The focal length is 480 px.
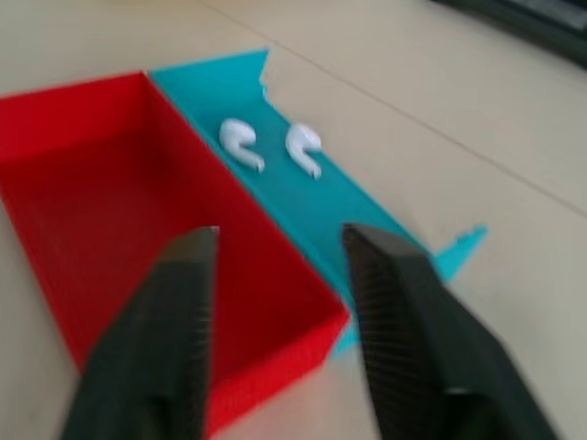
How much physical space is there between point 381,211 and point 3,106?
20.2 cm

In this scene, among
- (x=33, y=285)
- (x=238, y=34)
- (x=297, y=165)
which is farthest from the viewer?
(x=238, y=34)

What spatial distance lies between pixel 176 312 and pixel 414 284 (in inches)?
1.37

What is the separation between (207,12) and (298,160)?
22.8cm

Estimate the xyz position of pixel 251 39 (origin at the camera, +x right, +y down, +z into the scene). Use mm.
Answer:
(-36, -156, 404)

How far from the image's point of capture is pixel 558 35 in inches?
18.90

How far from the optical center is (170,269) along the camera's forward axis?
0.074 m

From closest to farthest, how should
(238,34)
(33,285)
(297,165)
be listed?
1. (33,285)
2. (297,165)
3. (238,34)

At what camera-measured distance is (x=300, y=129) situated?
0.291 meters

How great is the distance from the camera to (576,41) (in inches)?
18.61

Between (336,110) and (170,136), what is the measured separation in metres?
0.142

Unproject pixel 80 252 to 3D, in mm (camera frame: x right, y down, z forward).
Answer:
(-92, 14, 199)

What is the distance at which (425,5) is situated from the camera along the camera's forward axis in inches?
21.68

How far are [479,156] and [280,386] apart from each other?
0.237 metres

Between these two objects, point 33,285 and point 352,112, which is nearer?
point 33,285

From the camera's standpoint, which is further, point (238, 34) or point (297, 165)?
point (238, 34)

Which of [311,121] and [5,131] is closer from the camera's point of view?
[5,131]

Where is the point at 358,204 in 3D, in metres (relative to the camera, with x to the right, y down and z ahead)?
(0.036, -0.009, 0.272)

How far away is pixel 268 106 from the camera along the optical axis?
1.050 ft

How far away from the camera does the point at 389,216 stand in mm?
269

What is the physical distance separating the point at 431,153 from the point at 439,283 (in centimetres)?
27.5

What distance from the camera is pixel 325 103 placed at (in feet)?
1.152

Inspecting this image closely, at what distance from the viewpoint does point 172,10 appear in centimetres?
41.6
